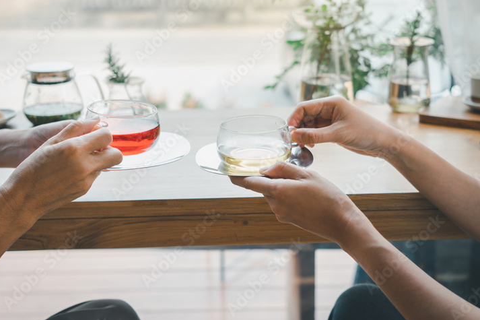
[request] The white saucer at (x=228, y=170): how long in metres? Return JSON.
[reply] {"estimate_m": 0.17}
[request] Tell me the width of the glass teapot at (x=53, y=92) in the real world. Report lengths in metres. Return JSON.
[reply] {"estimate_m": 0.13}
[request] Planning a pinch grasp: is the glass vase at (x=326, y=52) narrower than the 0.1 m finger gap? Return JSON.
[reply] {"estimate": true}
